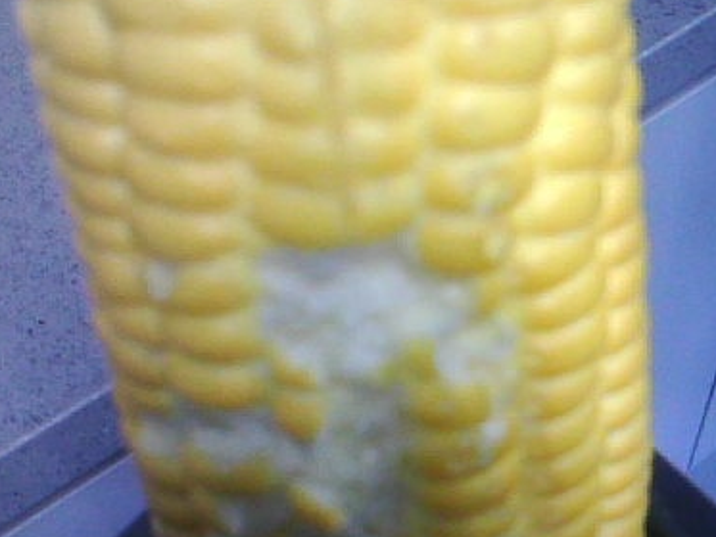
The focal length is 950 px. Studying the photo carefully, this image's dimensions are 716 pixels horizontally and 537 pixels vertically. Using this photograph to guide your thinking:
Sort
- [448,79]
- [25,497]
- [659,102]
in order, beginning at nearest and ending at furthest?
[448,79] → [25,497] → [659,102]

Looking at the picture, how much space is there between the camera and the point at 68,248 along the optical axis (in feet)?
1.476

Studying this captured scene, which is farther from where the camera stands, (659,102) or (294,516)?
(659,102)

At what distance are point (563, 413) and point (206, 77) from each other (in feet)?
0.133

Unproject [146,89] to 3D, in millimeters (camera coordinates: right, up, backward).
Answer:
(-15, 13, -70)

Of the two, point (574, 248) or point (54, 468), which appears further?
point (54, 468)

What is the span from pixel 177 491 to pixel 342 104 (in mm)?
39

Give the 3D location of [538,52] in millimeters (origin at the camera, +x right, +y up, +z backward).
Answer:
(14, 16, -70)

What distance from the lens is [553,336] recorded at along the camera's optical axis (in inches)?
3.05

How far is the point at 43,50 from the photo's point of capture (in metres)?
0.074

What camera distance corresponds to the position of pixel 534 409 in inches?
3.11

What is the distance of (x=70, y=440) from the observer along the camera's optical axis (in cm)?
39.5

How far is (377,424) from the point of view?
0.076m

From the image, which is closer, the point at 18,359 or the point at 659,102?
the point at 18,359

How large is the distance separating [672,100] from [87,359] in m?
0.354

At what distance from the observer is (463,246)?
72 millimetres

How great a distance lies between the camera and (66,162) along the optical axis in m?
0.078

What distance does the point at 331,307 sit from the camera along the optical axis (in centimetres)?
7.3

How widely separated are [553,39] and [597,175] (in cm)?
1.2

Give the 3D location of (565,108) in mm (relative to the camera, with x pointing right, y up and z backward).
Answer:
(16, 12, -73)

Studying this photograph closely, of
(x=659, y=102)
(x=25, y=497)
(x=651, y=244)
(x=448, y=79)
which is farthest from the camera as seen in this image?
(x=651, y=244)

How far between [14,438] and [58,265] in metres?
0.090
